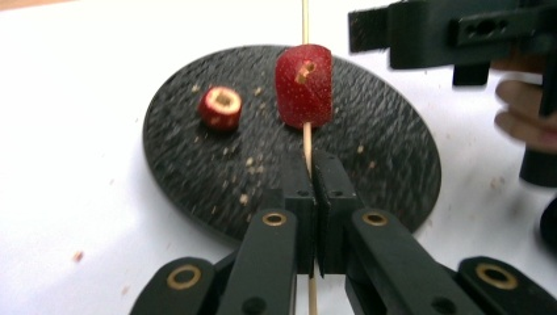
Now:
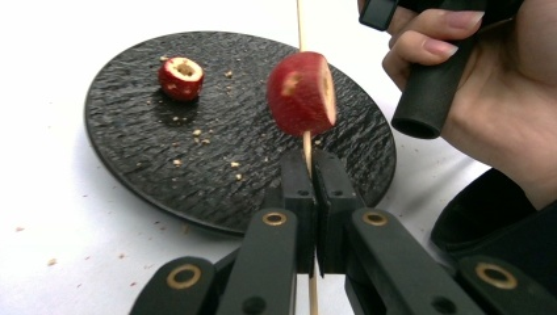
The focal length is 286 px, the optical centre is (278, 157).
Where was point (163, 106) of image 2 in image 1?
[209, 141]
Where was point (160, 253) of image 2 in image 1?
hidden
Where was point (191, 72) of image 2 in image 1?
[229, 102]
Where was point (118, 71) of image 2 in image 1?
[162, 112]
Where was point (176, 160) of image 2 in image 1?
[240, 196]
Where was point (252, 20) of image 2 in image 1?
[260, 22]
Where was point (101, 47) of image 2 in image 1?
[130, 83]
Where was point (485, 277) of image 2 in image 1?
on the gripper
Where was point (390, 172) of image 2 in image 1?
[434, 173]
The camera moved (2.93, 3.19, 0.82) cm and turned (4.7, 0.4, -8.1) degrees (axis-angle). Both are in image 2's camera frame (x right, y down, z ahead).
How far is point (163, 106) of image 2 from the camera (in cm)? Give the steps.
Same point in image 1: (209, 141)
Lens distortion: small
Corrected for the turn = (209, 141) rotated by (-4.7, -0.4, 8.1) degrees = (208, 155)
Parallax in y = 155 - 106 = 49 px
Pixels from centre = 155 - 157 = -2 px
Depth = (focal length * move down - pixels from centre * move ahead) / parallax = (286 * 3.19 - (-2) * 0.82) / 49 = (912.34 - (-1.64)) / 49 = 913.98 / 49 = 18.7 cm
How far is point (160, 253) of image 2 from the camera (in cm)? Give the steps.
Same point in image 1: hidden, so can't triangulate
Estimated depth ≈ 13.8 cm
